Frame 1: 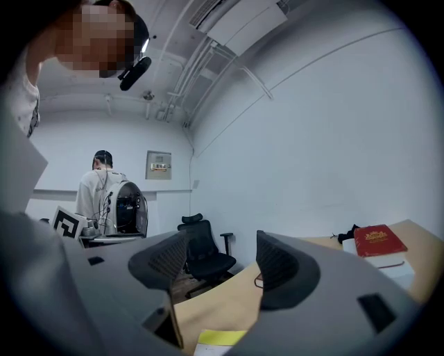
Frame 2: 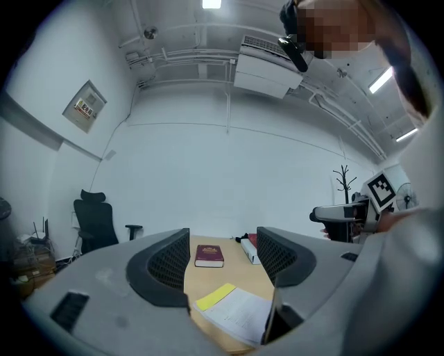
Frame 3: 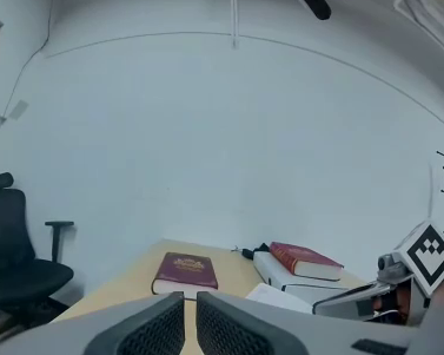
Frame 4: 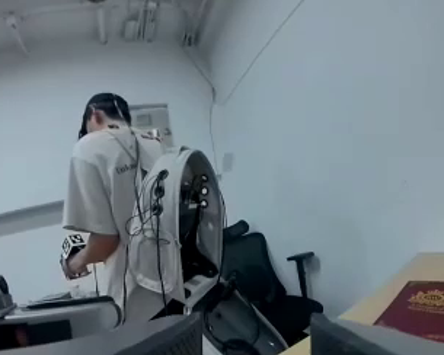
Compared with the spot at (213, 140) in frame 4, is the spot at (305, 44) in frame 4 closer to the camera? Yes.
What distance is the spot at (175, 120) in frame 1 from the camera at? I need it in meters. It's about 2.06 m away.
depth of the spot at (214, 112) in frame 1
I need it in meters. About 1.61 m.
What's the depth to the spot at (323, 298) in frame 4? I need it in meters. It's roughly 1.09 m from the lens.
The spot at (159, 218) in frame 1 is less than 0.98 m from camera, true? No.
